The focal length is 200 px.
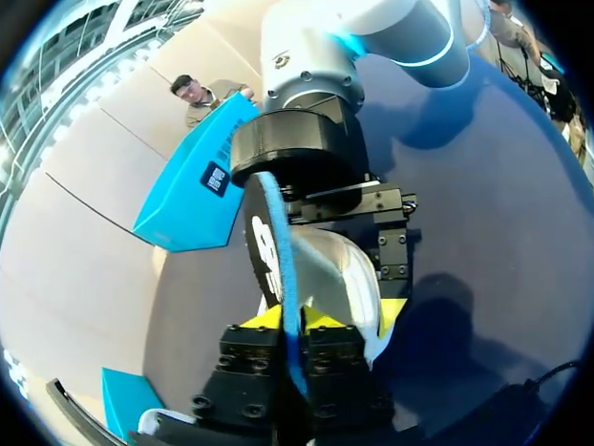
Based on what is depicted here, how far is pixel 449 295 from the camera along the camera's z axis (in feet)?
0.436

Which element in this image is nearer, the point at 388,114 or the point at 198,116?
the point at 388,114

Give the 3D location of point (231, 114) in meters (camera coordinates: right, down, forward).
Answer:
(-0.147, -0.249, 0.396)

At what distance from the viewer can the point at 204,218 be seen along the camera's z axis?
31.9 cm

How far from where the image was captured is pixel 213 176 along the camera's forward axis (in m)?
0.343

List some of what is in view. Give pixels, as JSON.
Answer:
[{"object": "thin blue foam insole", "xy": [273, 244]}, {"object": "white mesh shoe", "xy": [338, 272]}]

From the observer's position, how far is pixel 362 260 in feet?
0.396

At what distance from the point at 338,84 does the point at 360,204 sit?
0.100 metres

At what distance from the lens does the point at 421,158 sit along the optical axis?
213 millimetres

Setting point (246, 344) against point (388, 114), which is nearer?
point (246, 344)

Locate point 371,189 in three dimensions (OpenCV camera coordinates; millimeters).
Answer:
(49, -22, 124)

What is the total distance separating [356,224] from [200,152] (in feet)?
0.962

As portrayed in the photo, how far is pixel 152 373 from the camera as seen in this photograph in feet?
1.017

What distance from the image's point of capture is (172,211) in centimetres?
26.9

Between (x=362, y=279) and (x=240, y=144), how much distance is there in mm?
102

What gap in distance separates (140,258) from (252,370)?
65.38 inches

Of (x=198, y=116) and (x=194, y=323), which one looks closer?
(x=194, y=323)

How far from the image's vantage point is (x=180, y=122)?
164.4cm
